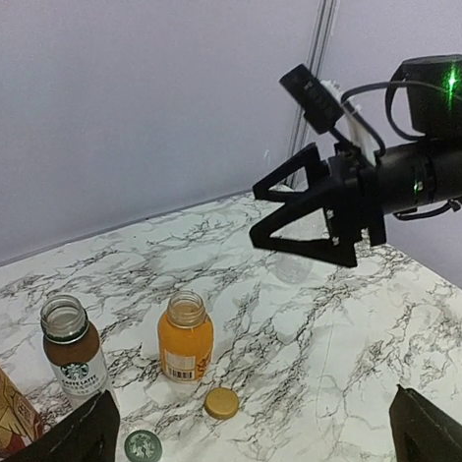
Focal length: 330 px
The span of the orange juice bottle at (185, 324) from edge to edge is 5.9 cm.
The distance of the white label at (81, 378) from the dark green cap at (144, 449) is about 11.5 cm.
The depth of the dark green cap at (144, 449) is 28.9 cm.
